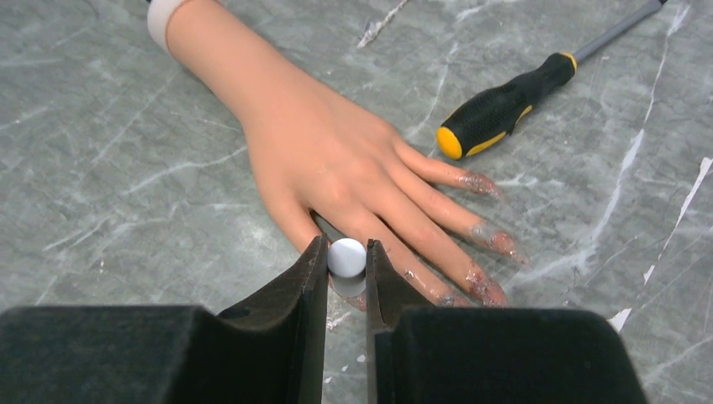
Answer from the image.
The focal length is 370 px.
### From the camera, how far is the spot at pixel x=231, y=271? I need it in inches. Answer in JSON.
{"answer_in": 8.4}

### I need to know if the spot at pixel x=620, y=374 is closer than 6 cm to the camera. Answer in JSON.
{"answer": true}

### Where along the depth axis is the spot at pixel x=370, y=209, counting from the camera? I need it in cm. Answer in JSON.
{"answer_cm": 19.5}

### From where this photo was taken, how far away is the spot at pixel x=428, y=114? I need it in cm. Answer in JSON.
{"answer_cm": 23.8}

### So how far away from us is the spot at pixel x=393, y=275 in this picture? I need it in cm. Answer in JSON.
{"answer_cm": 10.1}

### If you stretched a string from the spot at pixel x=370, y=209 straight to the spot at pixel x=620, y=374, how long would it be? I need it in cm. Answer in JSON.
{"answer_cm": 16.6}

